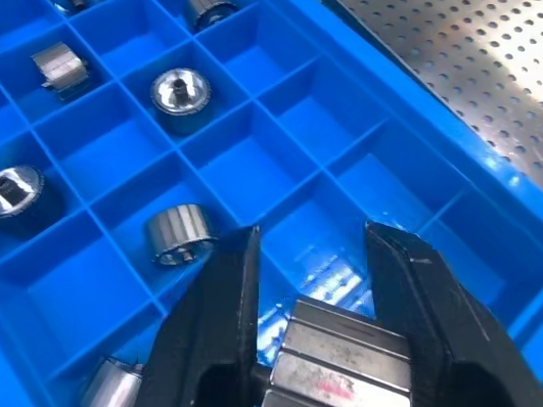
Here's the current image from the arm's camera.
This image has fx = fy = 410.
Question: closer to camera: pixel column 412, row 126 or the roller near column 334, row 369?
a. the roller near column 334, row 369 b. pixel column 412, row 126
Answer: a.

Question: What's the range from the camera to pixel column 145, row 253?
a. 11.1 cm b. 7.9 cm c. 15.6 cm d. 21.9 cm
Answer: d.

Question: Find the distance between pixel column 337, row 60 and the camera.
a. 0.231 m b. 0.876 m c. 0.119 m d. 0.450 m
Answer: a.

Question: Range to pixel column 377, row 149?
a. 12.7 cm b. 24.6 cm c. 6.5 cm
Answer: b.

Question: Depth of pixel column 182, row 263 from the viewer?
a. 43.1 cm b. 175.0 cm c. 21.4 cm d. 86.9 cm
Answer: c.

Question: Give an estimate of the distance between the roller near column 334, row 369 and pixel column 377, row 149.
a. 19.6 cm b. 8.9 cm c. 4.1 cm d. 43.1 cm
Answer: a.

